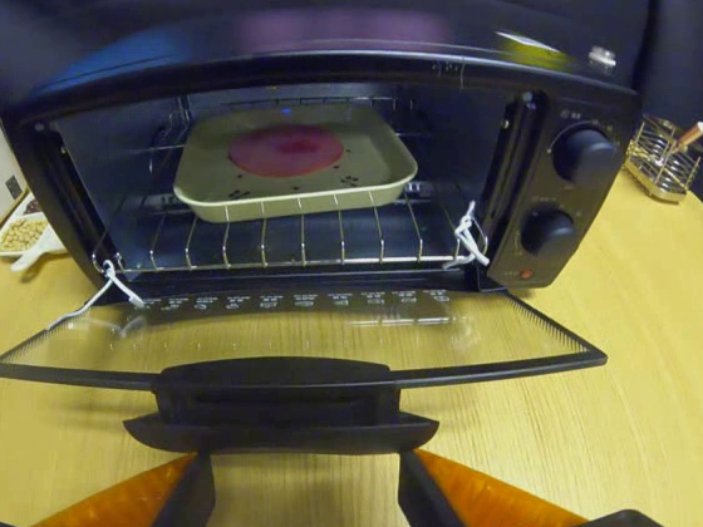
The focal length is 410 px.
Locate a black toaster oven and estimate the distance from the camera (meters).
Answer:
(554,98), 0.166 meters

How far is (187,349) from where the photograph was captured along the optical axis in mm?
247

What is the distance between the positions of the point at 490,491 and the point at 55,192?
0.268 m

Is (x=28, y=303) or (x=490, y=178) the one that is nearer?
(x=490, y=178)

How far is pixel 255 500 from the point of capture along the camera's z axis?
18.0 centimetres

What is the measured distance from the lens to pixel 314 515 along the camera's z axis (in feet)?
0.573

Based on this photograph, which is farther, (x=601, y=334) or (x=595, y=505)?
(x=601, y=334)

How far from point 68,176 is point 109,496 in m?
0.193

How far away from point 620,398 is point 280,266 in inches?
10.17

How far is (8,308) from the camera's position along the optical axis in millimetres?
267

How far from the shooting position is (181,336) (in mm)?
254

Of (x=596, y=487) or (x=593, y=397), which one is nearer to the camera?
(x=596, y=487)

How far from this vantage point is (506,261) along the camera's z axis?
251 mm

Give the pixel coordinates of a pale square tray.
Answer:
[296, 192]

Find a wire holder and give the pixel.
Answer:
(664, 157)

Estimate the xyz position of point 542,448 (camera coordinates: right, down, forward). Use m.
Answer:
(0.119, 0.122, 0.203)

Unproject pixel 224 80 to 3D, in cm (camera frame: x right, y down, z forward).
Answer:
(-5.0, -9.0, 15.2)

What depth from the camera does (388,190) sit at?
0.282 m

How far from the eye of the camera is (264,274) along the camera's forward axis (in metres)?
0.264

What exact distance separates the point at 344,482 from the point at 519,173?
0.211 meters
